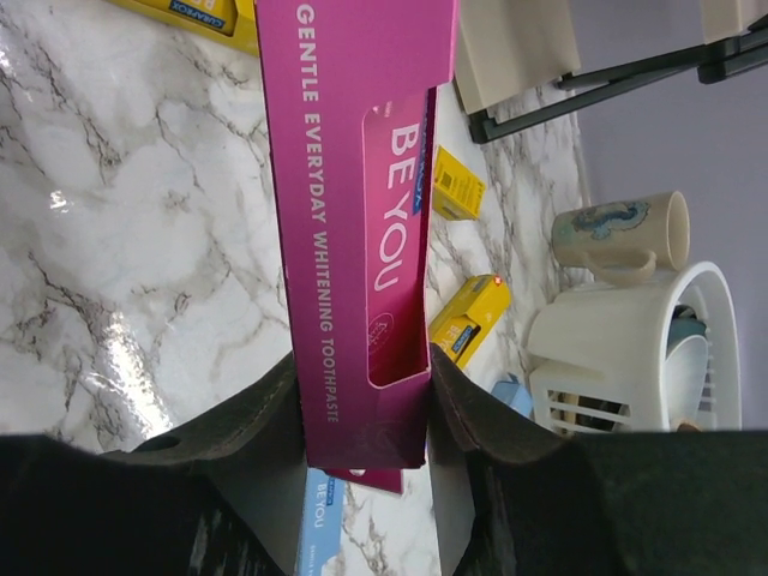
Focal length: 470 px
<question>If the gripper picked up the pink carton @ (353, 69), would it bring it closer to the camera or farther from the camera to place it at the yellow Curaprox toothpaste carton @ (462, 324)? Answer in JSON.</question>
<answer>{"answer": "farther"}</answer>
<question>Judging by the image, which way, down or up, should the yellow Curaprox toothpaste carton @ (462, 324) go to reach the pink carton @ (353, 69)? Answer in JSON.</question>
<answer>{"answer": "up"}</answer>
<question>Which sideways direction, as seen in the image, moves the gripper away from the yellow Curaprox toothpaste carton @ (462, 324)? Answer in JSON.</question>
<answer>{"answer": "left"}</answer>
